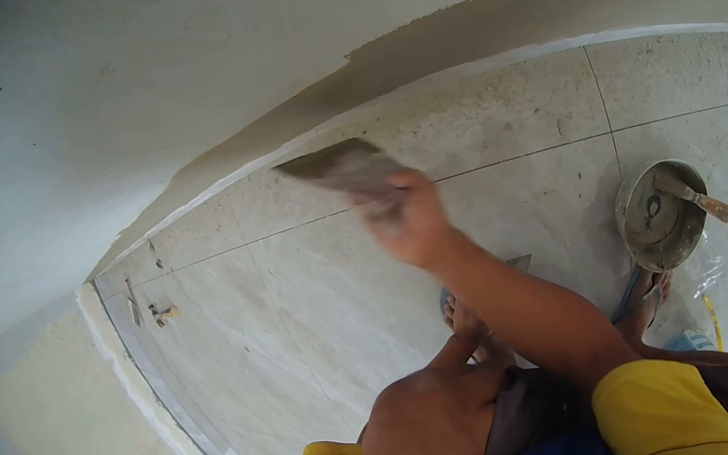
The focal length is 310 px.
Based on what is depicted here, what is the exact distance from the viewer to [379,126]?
51.0 cm

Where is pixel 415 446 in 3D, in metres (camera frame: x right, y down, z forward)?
(0.032, 0.160, 0.180)

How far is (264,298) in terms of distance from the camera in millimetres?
764

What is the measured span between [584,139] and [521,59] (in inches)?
6.44

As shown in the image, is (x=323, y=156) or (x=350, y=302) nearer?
(x=323, y=156)

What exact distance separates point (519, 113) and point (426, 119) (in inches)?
6.05

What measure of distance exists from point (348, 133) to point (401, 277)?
287 mm

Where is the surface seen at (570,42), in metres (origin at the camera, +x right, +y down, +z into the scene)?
(0.287, -0.270, 0.304)

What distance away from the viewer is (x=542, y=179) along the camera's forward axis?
430 mm

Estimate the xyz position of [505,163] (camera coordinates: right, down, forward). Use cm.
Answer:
(22.5, -10.3, 44.7)

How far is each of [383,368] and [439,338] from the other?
0.176 meters

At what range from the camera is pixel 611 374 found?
18.4 cm

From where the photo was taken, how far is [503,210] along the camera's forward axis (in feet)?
1.549

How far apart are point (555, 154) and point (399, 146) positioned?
262 mm

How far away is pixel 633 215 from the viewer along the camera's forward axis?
0.369 m

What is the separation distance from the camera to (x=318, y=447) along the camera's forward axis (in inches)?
11.91

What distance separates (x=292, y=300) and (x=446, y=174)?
47.2cm

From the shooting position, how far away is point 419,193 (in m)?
0.334

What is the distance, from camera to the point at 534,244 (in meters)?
0.464
